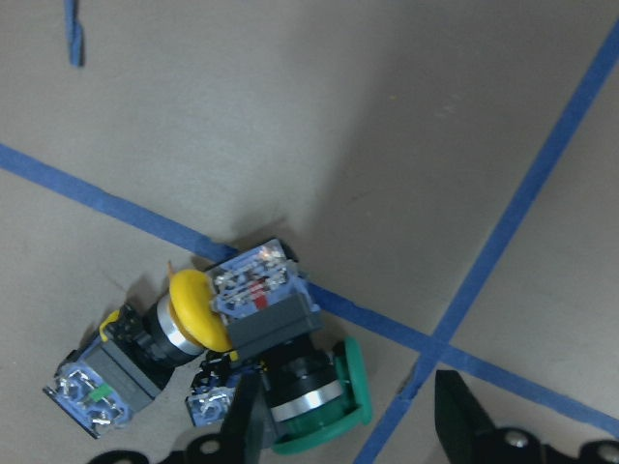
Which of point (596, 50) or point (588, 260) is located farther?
point (588, 260)

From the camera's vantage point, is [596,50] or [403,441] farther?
[403,441]

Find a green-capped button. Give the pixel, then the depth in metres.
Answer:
(314, 400), 0.170 metres

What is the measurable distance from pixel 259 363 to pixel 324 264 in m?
0.06

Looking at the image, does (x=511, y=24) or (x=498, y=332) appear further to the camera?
(x=498, y=332)

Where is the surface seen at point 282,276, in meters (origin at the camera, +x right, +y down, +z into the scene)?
(-0.012, 0.018, 0.178)

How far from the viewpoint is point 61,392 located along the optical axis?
0.610 feet

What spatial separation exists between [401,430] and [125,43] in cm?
23.0

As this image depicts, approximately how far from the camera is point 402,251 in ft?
0.70

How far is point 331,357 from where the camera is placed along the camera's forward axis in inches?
7.83

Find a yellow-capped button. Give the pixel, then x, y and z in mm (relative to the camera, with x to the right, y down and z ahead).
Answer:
(194, 309), at (-47, 31, 176)

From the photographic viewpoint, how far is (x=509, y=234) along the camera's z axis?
0.21 m

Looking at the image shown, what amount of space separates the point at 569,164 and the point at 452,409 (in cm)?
13.6

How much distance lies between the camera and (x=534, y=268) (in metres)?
0.22

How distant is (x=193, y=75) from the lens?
0.619 ft

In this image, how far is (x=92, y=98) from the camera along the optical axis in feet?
0.62

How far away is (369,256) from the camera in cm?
21.4

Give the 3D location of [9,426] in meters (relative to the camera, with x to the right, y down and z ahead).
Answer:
(-0.156, 0.101, 0.228)

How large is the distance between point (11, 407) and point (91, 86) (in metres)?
0.17
